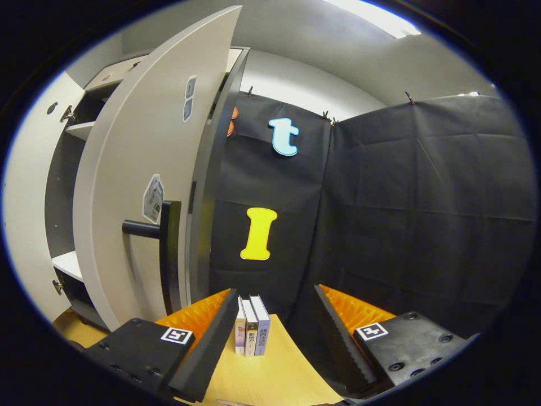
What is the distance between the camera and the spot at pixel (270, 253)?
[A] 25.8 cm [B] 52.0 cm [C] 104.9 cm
C
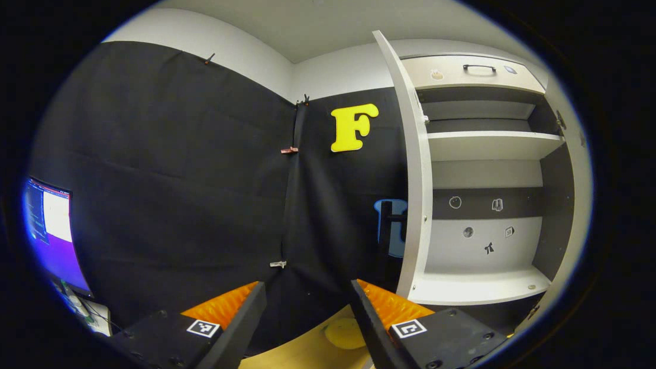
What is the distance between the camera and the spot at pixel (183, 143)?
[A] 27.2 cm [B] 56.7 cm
B
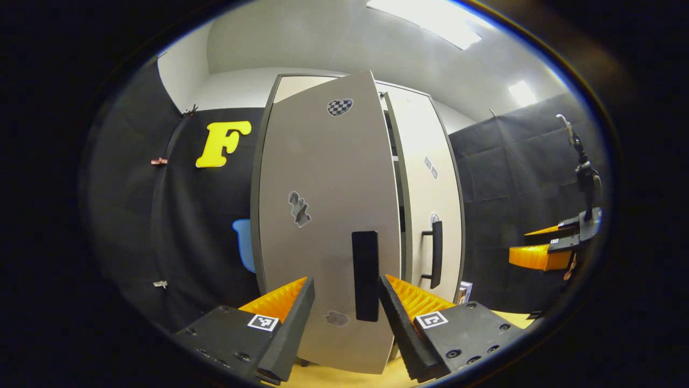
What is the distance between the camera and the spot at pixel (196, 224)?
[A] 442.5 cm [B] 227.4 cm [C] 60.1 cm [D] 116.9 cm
C
